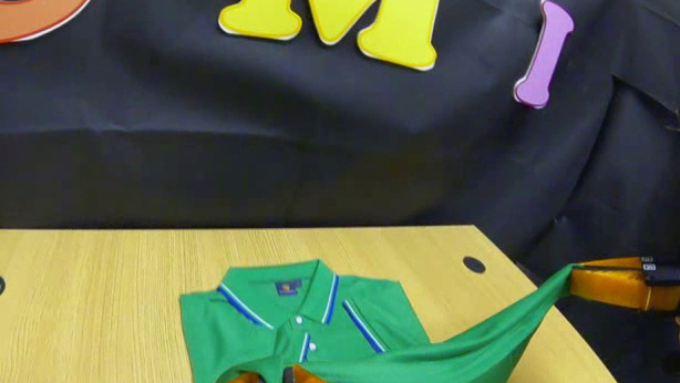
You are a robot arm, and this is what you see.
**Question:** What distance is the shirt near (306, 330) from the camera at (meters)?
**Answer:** Approximately 0.389 m.

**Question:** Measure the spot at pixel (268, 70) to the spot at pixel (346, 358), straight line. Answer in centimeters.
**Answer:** Approximately 42.3 cm.

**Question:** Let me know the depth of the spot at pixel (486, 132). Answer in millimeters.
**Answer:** Approximately 642 mm.

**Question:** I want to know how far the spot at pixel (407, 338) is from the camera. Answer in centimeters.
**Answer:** Approximately 41.3 cm.

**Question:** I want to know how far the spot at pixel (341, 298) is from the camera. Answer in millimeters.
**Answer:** Approximately 462 mm.

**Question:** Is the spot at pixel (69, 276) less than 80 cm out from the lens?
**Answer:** Yes.

